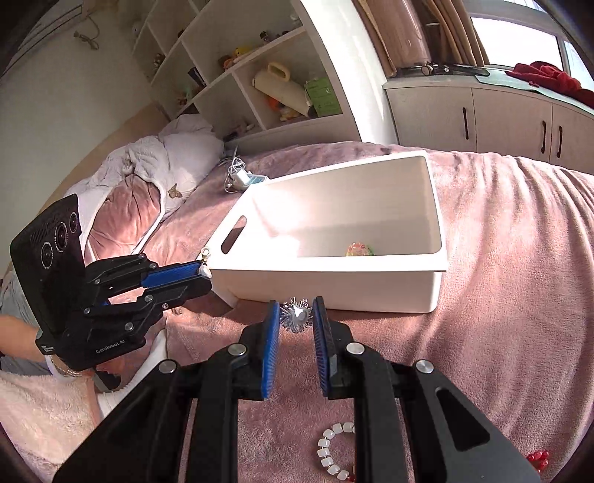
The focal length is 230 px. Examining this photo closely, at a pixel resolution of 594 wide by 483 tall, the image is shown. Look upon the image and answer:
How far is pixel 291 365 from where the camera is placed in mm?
229

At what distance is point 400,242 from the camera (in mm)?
285

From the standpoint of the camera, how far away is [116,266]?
17.0 cm

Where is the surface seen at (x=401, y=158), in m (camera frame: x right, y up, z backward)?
(0.129, 0.109, -0.246)

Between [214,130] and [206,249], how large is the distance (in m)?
0.910

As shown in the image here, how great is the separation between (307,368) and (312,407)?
0.045 m

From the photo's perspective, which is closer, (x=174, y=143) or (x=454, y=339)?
(x=454, y=339)

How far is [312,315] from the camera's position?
11.7cm

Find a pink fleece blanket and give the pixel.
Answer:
[520, 260]

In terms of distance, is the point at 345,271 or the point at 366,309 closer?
the point at 345,271

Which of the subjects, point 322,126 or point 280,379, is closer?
point 280,379

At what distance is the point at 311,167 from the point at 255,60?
1.759ft

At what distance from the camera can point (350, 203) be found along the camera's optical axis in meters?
0.327

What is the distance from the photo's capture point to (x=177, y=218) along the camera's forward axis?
0.733 m

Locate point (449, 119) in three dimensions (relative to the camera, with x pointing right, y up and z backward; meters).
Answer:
(0.580, 0.486, -0.623)

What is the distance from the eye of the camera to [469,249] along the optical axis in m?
0.219

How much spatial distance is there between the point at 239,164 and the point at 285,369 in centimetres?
61.3

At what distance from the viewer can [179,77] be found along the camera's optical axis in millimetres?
899

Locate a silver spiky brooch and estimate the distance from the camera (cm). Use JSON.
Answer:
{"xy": [296, 315], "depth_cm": 11.8}
